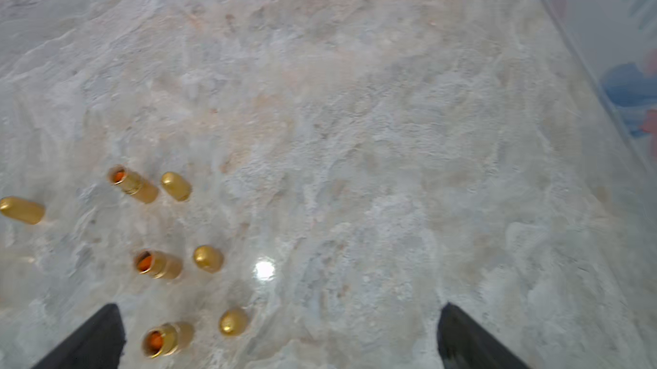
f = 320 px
Operator: left or right of the gripper, the R-cluster tubes at <159, 264>?
[A] right
[B] left
Robot: B
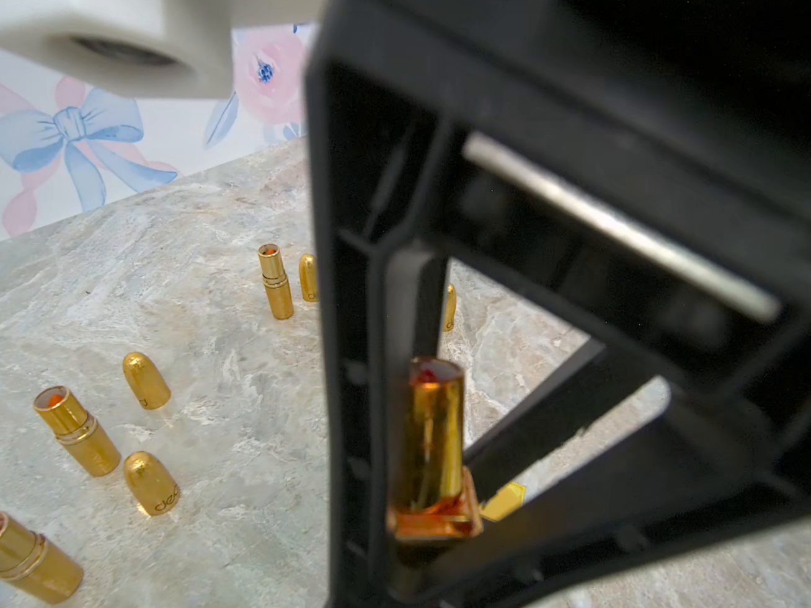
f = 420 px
Operator: left or right of the gripper, the standing tubes at <75, 432>?
[A] left
[B] right
Robot: A
